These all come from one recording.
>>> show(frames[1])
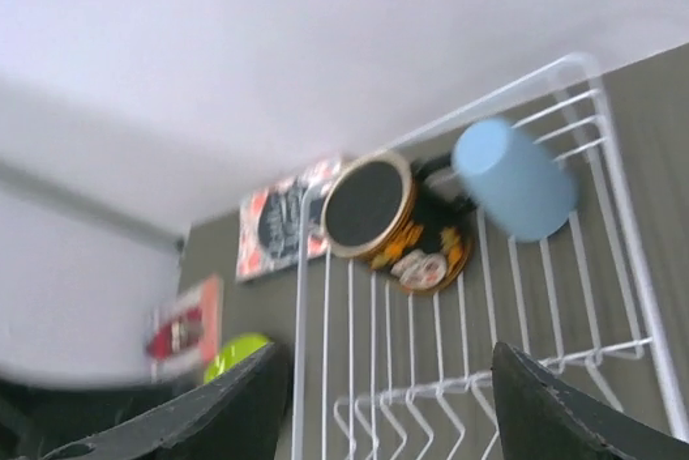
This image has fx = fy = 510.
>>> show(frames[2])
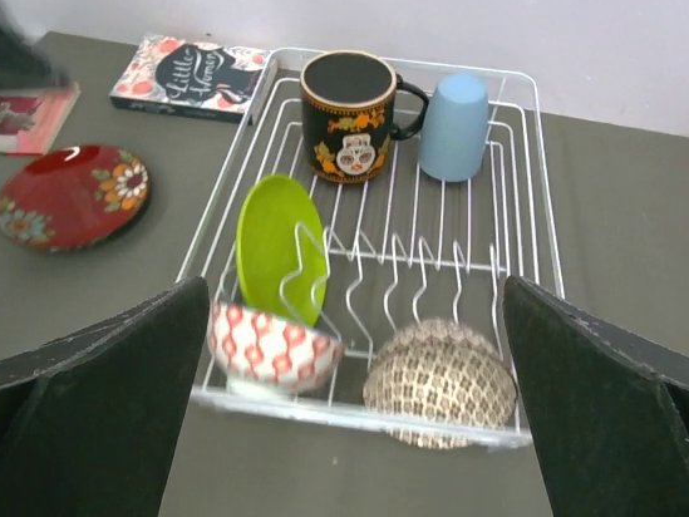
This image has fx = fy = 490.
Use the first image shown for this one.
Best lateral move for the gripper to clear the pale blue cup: left.
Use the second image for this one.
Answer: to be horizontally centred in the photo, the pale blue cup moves left.
